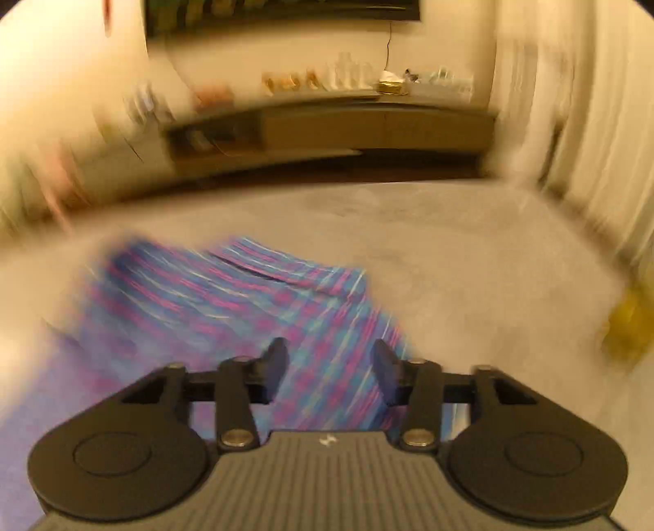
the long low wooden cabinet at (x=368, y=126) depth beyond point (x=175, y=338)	996 mm
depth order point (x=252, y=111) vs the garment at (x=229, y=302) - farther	point (x=252, y=111)
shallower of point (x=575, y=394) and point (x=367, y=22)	point (x=575, y=394)
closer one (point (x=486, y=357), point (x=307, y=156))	point (x=486, y=357)
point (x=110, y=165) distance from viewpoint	1160 mm
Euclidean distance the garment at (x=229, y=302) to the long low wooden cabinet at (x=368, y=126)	1215 mm
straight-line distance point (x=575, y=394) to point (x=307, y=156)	1323 mm
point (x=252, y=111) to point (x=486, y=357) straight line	1333 mm
